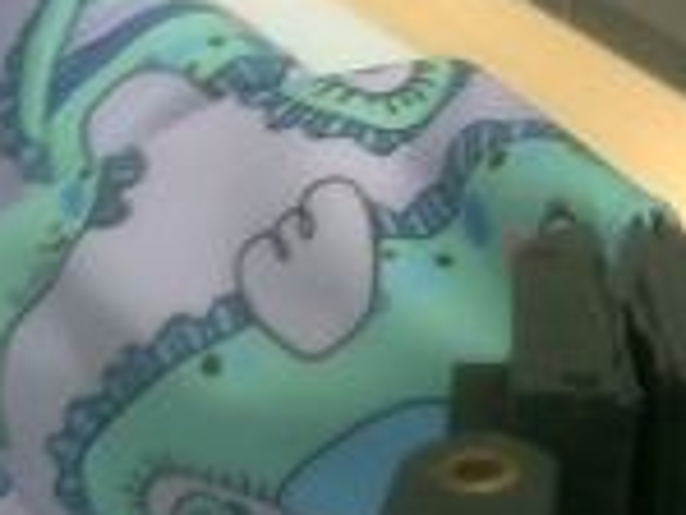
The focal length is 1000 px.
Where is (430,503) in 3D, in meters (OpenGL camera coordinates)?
(0.006, -0.016, -0.066)

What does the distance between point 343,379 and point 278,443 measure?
11 millimetres

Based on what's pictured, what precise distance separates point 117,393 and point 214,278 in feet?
0.062

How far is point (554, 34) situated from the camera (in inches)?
17.51

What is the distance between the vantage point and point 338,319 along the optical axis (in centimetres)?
12.6

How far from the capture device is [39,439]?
142mm

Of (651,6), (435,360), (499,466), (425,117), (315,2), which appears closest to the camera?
(499,466)

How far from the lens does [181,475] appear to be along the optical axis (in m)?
0.129

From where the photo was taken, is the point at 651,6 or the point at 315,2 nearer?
the point at 315,2

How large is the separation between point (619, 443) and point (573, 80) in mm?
369

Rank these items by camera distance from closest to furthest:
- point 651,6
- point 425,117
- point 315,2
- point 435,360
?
point 435,360
point 425,117
point 315,2
point 651,6

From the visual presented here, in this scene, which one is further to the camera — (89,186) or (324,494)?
(89,186)

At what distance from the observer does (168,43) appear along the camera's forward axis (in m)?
0.166

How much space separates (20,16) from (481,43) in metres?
0.285

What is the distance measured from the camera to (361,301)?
126 millimetres

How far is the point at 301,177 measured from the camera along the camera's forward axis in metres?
0.139

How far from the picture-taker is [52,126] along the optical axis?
0.534 feet

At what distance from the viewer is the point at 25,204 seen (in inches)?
5.93

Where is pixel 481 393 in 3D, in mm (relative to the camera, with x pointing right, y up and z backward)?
(12, -12, -85)

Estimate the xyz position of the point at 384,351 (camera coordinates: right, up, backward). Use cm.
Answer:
(0.5, -1.1, -12.1)

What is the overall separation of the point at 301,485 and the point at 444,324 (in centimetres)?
2.5
